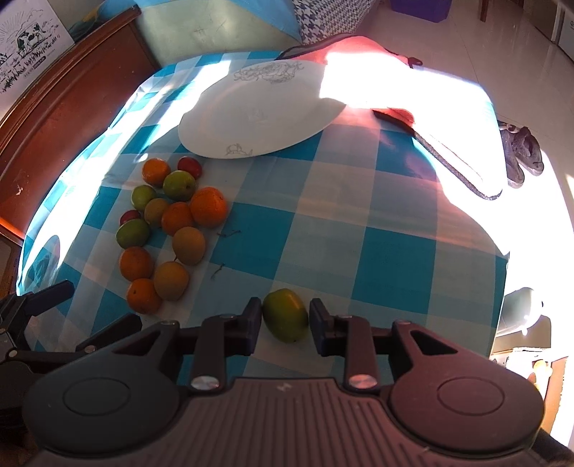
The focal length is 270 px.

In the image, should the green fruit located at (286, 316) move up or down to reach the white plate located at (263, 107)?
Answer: up
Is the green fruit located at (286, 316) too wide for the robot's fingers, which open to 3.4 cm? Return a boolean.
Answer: false
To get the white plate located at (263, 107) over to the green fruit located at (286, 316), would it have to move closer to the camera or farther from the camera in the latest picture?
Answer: closer
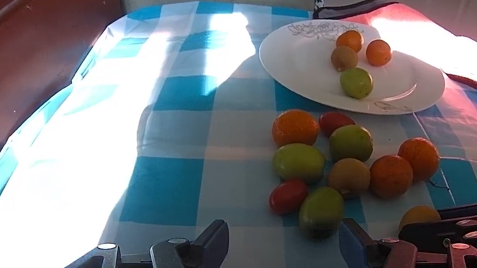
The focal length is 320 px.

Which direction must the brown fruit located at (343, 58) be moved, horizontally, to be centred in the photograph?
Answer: left
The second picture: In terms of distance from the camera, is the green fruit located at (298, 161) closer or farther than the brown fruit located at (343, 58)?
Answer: closer
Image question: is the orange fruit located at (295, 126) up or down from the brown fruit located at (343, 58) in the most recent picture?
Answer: down
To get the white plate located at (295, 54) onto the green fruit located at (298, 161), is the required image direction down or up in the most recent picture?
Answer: down
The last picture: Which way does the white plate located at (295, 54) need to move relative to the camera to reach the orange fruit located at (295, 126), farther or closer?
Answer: closer
